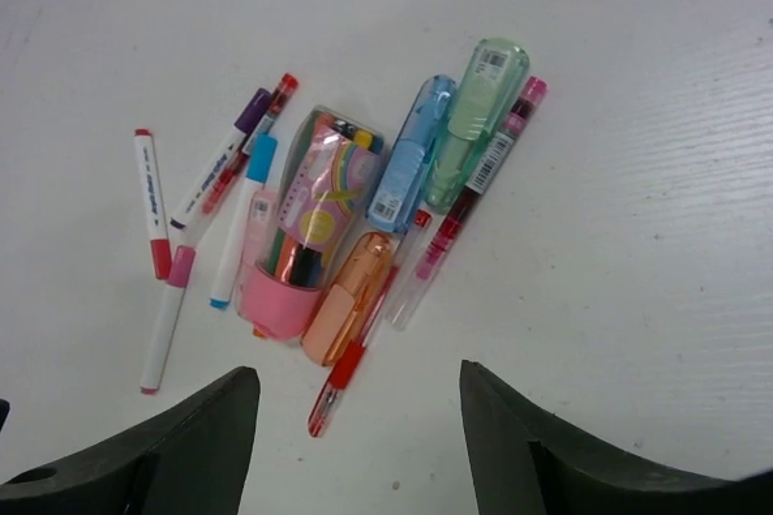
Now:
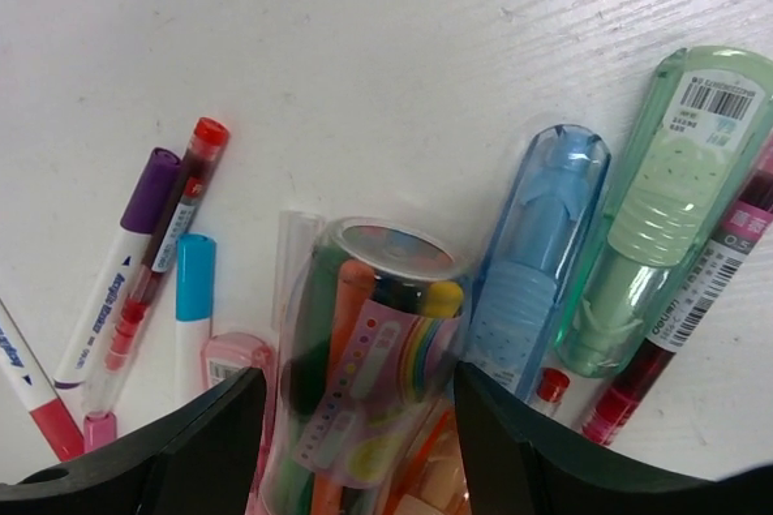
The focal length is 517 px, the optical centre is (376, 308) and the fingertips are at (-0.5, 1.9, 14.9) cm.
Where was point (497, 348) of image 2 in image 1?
[392, 185]
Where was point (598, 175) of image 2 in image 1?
[449, 98]
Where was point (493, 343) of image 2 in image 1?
[391, 183]
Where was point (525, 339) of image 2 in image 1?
[406, 181]
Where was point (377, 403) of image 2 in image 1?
[320, 186]
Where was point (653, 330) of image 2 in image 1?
[467, 179]
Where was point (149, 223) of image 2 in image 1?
[247, 126]
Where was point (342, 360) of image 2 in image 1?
[308, 157]
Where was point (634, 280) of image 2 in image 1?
[458, 149]
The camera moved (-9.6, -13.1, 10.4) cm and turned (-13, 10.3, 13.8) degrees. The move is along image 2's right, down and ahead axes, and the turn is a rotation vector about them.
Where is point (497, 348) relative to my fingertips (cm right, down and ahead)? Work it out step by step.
Same point in image 1: (392, 185)
Lens distortion: small
With the camera's turn undone = (392, 185) rotated by (13, -10.3, -13.8) degrees = (248, 61)
Parallax in y = 61 − 348 = -287 px
Pixels from centre = 61 − 308 = -247 px
Depth = (focal length × move down − pixels from centre × move ahead) / parallax = (517 × (-13.1) − (-247) × 10.4) / (-287) = (-6772.7 − (-2568.8)) / (-287) = -4203.9 / (-287) = 14.6 cm
Right of the camera = (x − centre x) × depth / focal length = (497 − 376) × 14.6 / 517 = 3.4 cm
Down from the camera = (y − centre y) × depth / focal length = (348 − 308) × 14.6 / 517 = 1.1 cm
From the fingertips = (right, down, depth) − fingertips = (3.4, 1.1, 14.6) − (-0.5, 1.9, 14.9) = (3.9, -0.8, -0.3) cm
Would the fingertips close on that exact spot? maybe
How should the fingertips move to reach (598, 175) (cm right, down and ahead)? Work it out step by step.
Same point in image 1: (449, 98)
Lens distortion: small
With the camera's turn undone = (449, 98) rotated by (13, -10.3, -13.8) degrees = (285, -56)
Parallax in x = 285 − 598 = -313 px
Pixels from centre = 285 − 376 = -91 px
Depth = (focal length × move right − pixels from centre × move ahead) / parallax = (517 × (-9.6) − (-91) × 10.4) / (-313) = (-4963.2 − (-946.4)) / (-313) = -4016.8 / (-313) = 12.8 cm
Right of the camera = (x − centre x) × depth / focal length = (598 − 376) × 12.8 / 517 = 5.5 cm
Down from the camera = (y − centre y) × depth / focal length = (175 − 308) × 12.8 / 517 = -3.3 cm
From the fingertips = (right, down, depth) − fingertips = (5.5, -3.3, 12.8) − (-0.5, 1.9, 14.9) = (6.0, -5.2, -2.1) cm
Would the fingertips close on that exact spot? no
